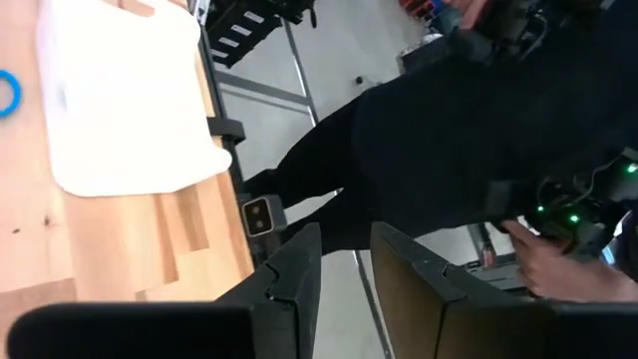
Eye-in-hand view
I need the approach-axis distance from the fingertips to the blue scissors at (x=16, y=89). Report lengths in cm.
19.2
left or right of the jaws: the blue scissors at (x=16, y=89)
left
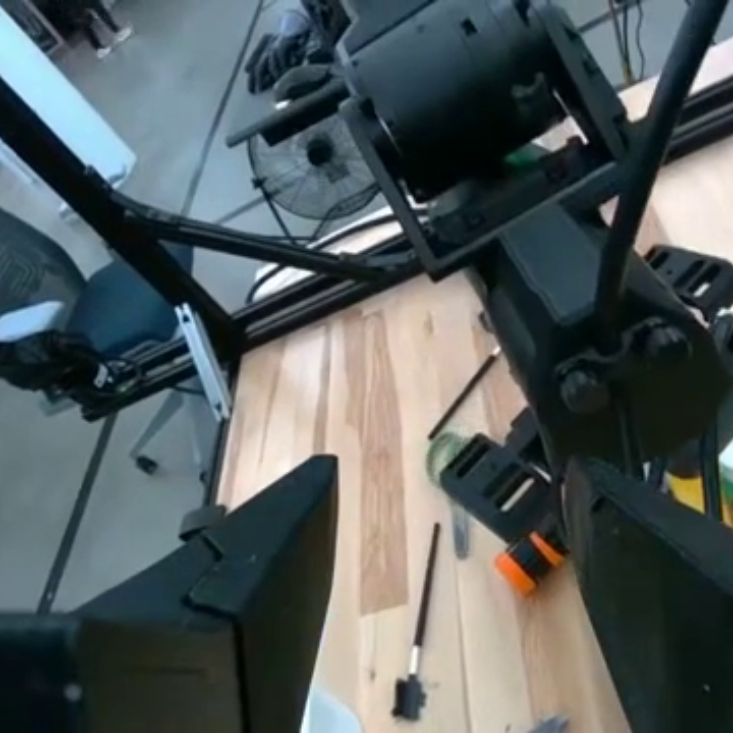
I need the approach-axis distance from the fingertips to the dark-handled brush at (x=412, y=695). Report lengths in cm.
26.8
